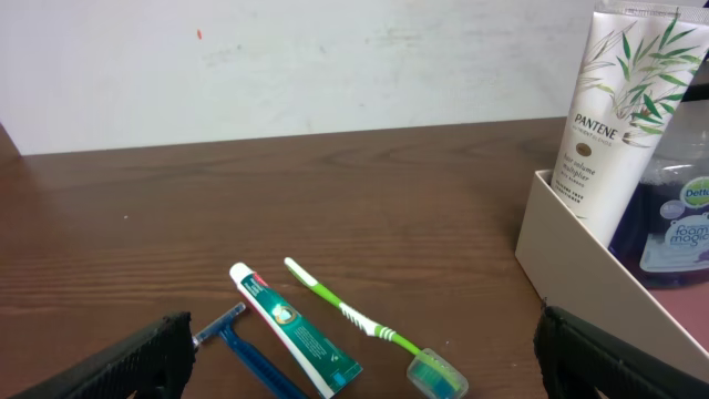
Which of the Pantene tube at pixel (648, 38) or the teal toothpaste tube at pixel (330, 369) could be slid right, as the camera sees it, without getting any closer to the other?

The Pantene tube.

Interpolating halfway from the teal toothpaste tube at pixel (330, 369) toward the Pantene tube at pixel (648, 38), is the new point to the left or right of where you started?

Right.

